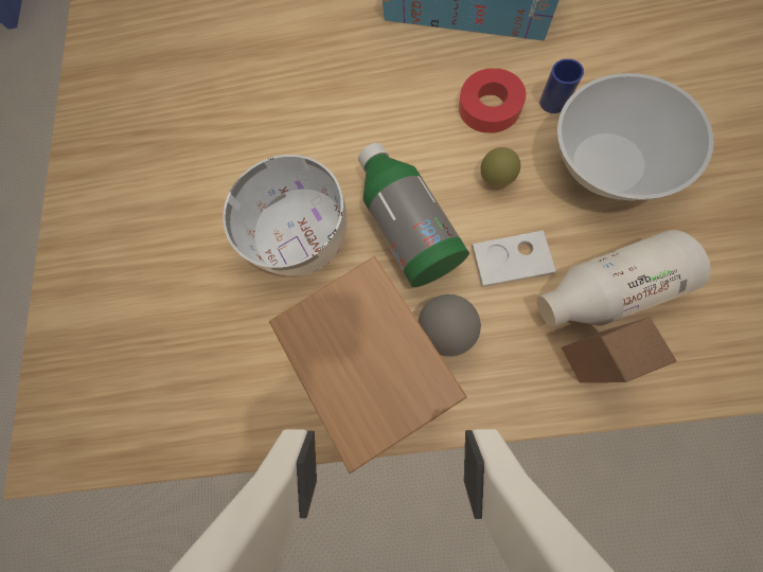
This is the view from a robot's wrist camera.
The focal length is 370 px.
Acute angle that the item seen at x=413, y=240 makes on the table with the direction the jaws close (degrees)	63
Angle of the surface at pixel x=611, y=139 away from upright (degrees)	88
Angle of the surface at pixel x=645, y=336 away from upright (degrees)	90
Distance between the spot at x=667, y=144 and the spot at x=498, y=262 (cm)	20
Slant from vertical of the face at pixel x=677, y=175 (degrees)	30
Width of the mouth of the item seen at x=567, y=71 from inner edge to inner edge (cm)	3
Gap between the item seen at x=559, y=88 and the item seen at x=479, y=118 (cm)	2
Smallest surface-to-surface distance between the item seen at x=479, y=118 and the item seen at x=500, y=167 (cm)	4
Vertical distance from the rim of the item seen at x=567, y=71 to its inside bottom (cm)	4
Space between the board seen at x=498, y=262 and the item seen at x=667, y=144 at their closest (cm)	5
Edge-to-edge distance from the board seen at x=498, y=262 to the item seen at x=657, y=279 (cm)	1
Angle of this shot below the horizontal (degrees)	74
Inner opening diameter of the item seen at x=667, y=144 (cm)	13
